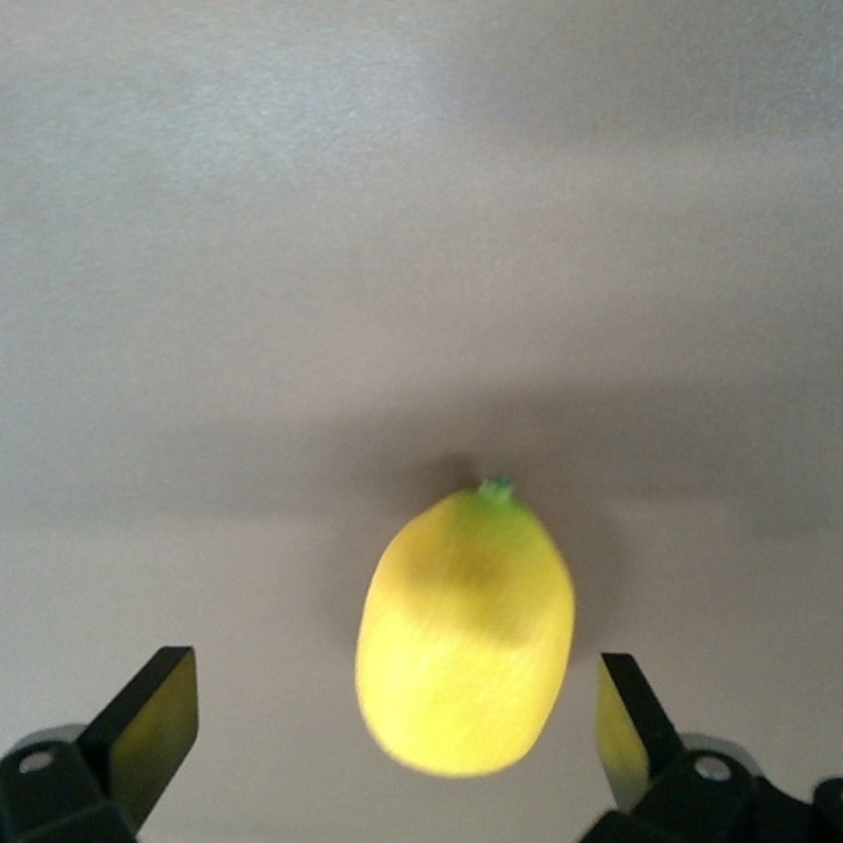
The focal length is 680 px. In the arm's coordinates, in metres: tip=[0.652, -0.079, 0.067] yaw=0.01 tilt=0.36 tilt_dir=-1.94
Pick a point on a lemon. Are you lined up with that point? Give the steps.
Lemon: pixel (468, 636)
Spot straight below the gripper: (413, 625)
Error right in the image ≈ 0.016 m
Error up in the image ≈ 0.001 m
Image right, in the arm's axes = (cos(yaw), sin(yaw)) = (cos(0.01), sin(0.01)) = (1.000, 0.010)
Image up, in the arm's axes = (-sin(yaw), cos(yaw)) = (-0.010, 1.000)
Move = error right × image right + error up × image up = 0.016 × (1.000, 0.010) + 0.001 × (-0.010, 1.000) = (0.016, 0.001) m
Target = tip + move = (0.652, -0.079) + (0.016, 0.001) = (0.668, -0.078) m
Length of the move = √(0.016² + 0.001²) = 0.016 m
Lined up (within 0.02 m)? 0.016 < 0.02, so yes
